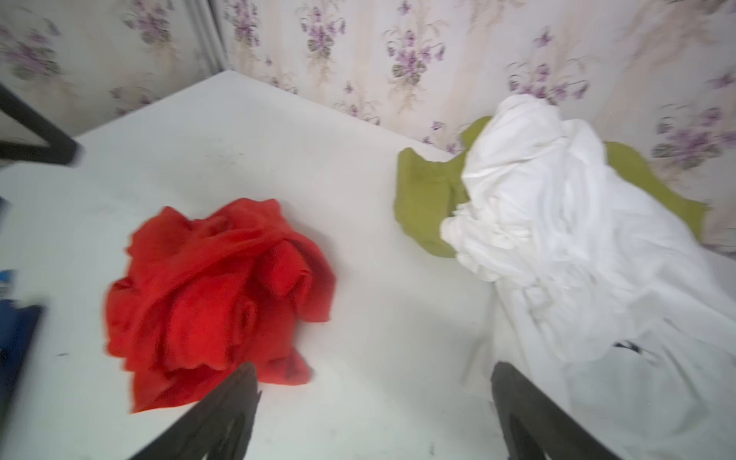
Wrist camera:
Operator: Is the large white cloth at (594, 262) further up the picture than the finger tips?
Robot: yes
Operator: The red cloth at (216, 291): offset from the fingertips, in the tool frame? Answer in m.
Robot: left: 0.120 m, down: 0.044 m and forward: 0.098 m
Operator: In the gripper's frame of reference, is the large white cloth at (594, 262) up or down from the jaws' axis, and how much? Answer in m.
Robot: down: 0.073 m
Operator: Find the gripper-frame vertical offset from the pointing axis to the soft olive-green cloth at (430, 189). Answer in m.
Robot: down: 0.039 m
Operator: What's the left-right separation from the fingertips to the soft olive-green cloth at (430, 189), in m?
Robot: right: 0.092 m
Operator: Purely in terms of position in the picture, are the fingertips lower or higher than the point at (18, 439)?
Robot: higher
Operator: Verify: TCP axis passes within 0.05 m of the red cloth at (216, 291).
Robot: no
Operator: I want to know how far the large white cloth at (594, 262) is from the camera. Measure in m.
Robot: 0.285 m
